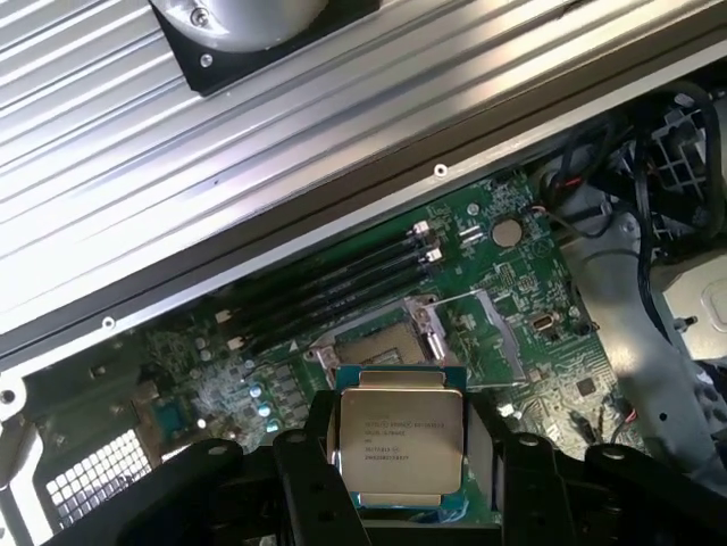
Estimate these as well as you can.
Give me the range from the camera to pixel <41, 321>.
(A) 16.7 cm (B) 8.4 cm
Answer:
(A)
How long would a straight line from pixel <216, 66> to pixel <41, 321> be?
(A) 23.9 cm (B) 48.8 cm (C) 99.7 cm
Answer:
(A)
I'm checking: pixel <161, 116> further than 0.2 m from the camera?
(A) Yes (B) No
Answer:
(A)
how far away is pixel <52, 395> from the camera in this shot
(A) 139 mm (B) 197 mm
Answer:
(B)
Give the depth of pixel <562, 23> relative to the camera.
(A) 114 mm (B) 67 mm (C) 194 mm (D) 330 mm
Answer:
(D)
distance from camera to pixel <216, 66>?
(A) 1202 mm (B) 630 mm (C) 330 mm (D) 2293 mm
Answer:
(C)
